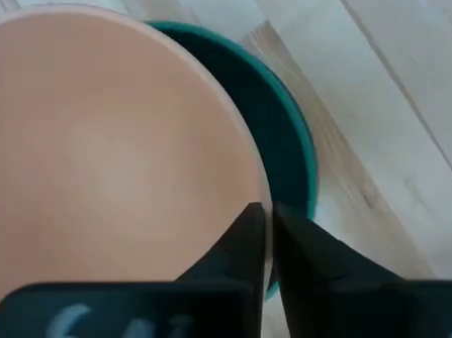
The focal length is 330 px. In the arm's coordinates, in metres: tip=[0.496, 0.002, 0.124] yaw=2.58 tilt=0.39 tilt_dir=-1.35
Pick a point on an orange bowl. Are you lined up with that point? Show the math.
Orange bowl: pixel (82, 166)
Spot straight below the gripper: (300, 173)
Gap right in the picture ~ -0.081 m
Gap up in the picture ~ 0.014 m
Picture right, in the arm's axes = (cos(yaw), sin(yaw)) = (cos(2.58), sin(2.58)) = (-0.846, 0.533)
Picture up, in the arm's axes = (-sin(yaw), cos(yaw)) = (-0.533, -0.846)
Move = gap right * picture right + gap up * picture up = -0.081 * (-0.846, 0.533) + 0.014 * (-0.533, -0.846) = (0.061, -0.055) m
New position = tip + move = (0.496, 0.002) + (0.061, -0.055) = (0.557, -0.053) m
Length of the move = sqrt(0.061**2 + (-0.055)**2) = 0.082 m
Lined up (within 0.02 m)? 0.082 >= 0.02, so no
